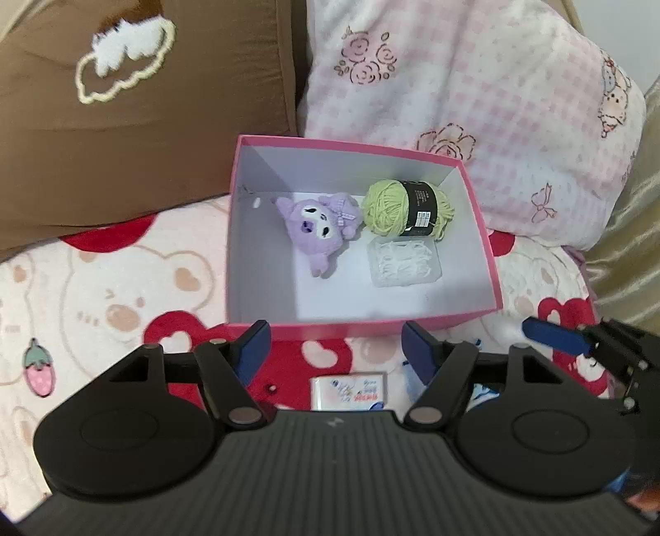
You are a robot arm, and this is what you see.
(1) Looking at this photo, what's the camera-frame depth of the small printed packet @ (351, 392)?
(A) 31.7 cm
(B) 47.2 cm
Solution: A
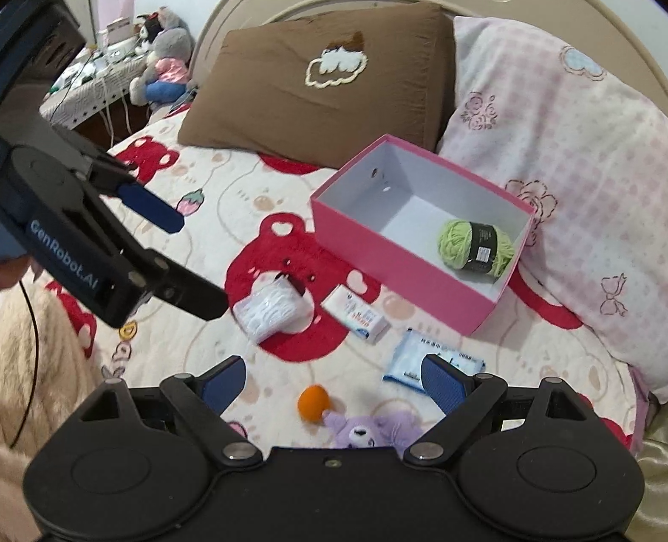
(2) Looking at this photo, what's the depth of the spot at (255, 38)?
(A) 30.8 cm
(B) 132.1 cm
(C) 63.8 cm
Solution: C
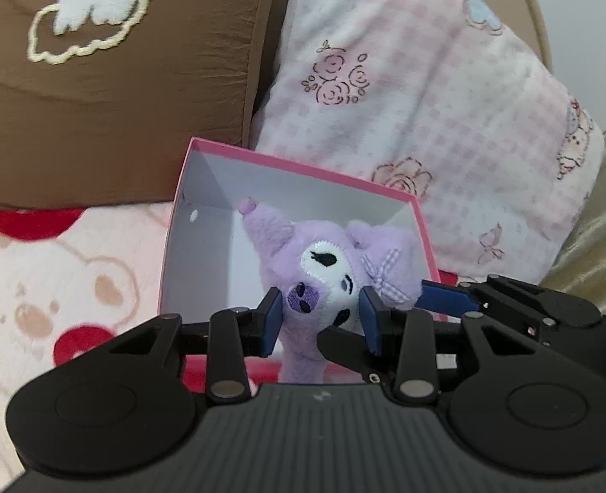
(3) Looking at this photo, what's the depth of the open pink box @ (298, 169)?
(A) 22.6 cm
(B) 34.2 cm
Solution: B
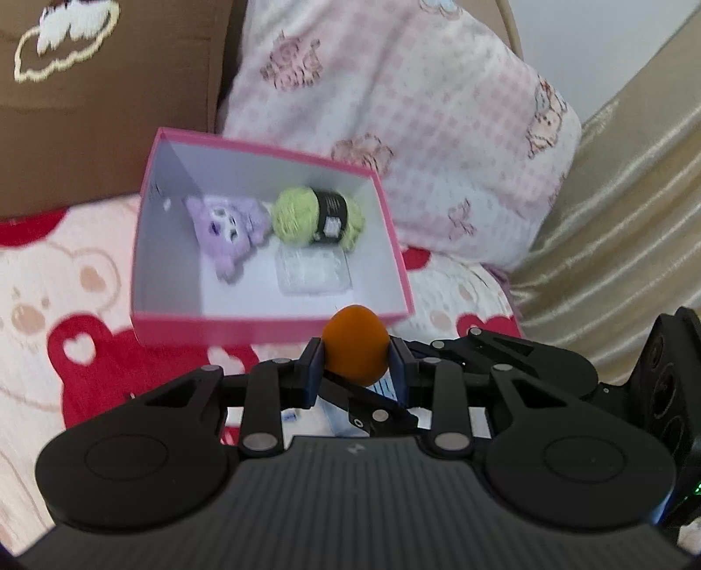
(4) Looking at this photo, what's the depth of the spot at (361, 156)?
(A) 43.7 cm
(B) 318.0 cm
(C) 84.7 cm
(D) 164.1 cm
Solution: A
